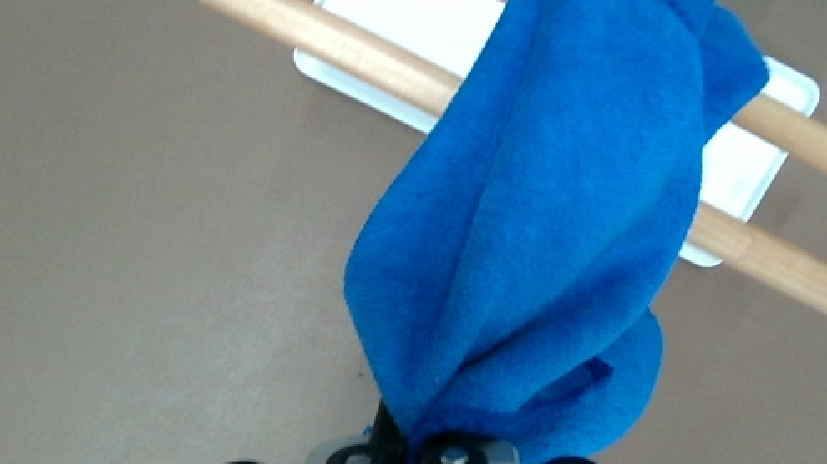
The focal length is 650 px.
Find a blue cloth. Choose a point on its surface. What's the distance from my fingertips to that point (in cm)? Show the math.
Where the fingertips would meet: at (423, 408), depth ≈ 16.4 cm
Blue cloth: at (510, 264), depth ≈ 14.7 cm
Ahead = object depth - fingertip depth = 14.7 - 16.4 = -1.7 cm
Right of the fingertips ≈ 2.1 cm
Down from the fingertips ≈ -4.0 cm
Total distance = √(ahead² + right² + down²) = √((-1.7)² + 2.1² + (-4.0)²) = 4.8 cm
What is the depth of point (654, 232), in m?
0.167
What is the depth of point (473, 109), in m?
0.172
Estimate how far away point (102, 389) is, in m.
0.367
